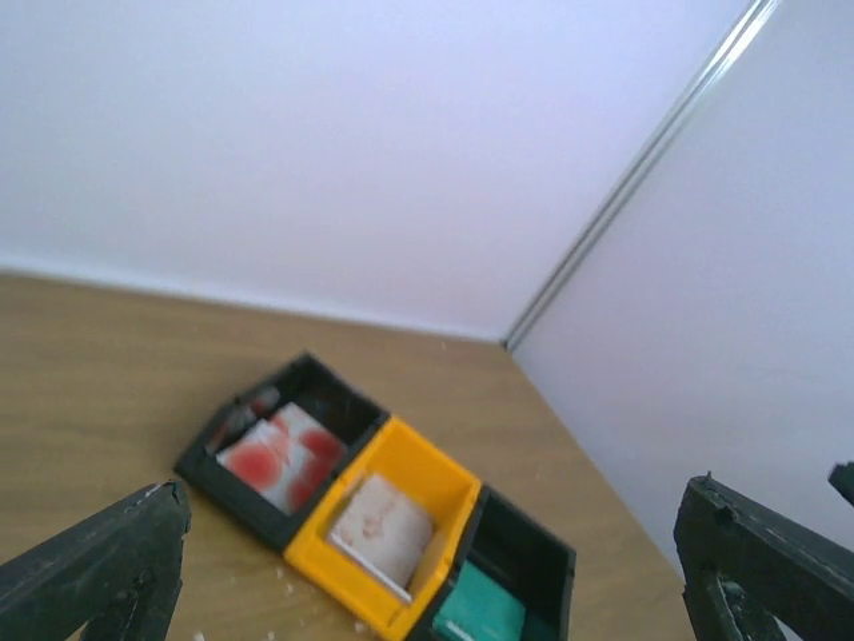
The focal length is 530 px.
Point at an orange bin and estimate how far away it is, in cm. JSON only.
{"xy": [398, 453], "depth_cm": 56.5}
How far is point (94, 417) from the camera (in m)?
0.474
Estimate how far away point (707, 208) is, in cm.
82.3
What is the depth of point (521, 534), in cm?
55.1
